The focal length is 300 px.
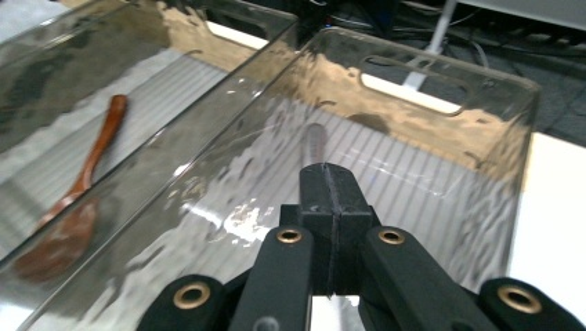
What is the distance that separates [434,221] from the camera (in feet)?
0.700

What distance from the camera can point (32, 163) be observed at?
0.258 metres

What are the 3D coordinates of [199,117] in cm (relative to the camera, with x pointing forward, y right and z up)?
(19.5, -6.0, 3.2)

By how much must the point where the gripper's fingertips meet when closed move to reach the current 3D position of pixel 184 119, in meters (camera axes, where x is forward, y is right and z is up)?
(0.072, -0.075, 0.037)

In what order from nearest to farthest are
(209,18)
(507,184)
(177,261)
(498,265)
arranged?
(498,265) < (507,184) < (177,261) < (209,18)

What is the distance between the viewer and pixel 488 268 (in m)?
0.135

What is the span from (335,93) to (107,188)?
194 millimetres

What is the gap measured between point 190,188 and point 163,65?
8.81 inches

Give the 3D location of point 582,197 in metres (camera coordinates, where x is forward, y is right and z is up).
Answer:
(0.216, 0.211, -0.023)

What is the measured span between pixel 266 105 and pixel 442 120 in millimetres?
141

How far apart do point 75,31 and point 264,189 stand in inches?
8.92

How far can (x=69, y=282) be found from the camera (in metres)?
0.123

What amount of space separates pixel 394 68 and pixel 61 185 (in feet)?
0.929

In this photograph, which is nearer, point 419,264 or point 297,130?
point 419,264

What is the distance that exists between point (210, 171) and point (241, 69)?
0.077 m

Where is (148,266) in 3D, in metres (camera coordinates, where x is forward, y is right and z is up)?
(0.165, -0.079, -0.056)

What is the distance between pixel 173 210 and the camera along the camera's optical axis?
164 millimetres

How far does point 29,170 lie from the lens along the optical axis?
0.254 m

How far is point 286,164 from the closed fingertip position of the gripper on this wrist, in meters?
0.135

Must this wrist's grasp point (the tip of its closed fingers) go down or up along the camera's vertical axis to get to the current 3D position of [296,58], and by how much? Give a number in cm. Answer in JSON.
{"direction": "up", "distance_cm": 8.7}

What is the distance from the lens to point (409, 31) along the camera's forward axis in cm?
164.3

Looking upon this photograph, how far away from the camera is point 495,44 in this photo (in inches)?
60.91

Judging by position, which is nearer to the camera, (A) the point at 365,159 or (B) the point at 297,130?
(A) the point at 365,159

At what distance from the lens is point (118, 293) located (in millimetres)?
152

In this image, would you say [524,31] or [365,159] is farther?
[524,31]

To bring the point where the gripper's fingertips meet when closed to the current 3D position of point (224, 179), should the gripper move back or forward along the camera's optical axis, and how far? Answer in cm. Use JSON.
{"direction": "forward", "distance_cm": 8.8}

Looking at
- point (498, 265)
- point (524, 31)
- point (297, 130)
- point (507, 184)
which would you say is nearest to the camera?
point (498, 265)
